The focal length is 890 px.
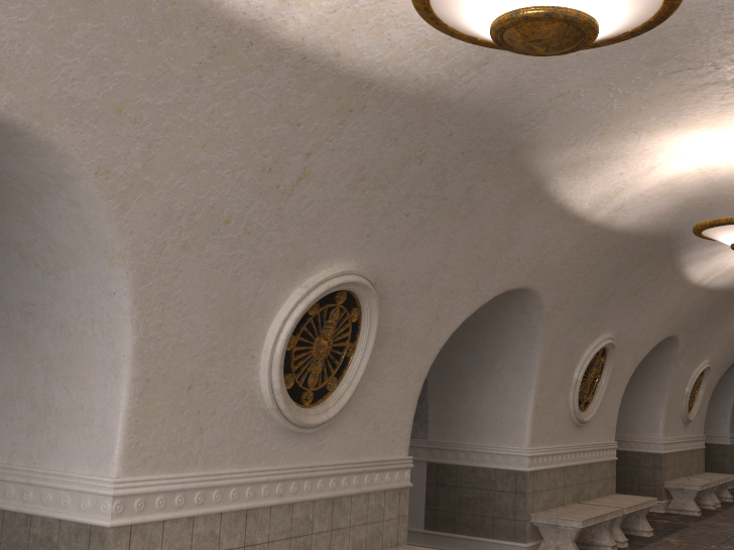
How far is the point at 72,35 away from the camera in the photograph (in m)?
3.82

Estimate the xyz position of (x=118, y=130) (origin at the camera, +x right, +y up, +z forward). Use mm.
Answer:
(-1185, 692, 4314)

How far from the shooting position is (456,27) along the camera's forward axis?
3.53m

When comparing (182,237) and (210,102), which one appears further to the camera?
(182,237)

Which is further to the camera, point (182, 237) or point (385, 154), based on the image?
point (385, 154)

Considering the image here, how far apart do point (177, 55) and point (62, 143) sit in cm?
67

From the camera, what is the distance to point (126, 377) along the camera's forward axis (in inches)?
199

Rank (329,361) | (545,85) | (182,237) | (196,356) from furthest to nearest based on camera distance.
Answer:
(329,361), (545,85), (196,356), (182,237)

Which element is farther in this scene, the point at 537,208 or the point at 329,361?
the point at 537,208

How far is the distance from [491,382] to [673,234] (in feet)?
8.72

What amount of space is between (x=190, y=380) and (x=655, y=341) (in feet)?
30.9

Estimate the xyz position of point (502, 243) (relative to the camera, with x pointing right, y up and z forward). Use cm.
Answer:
(118, 28, 776)

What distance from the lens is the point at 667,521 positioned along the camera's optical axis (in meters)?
13.8

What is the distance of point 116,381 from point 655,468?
476 inches

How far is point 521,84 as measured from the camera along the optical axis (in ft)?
18.8

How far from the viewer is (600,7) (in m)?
3.10

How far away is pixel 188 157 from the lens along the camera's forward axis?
472 centimetres

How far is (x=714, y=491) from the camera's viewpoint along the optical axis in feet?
53.0

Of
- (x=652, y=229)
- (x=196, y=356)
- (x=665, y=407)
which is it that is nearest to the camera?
(x=196, y=356)

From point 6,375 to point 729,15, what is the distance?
4.80 meters

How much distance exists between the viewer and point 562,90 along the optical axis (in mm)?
5952

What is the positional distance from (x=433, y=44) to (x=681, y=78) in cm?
203

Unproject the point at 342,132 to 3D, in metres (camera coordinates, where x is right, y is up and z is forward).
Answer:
(-0.15, 0.85, 5.34)
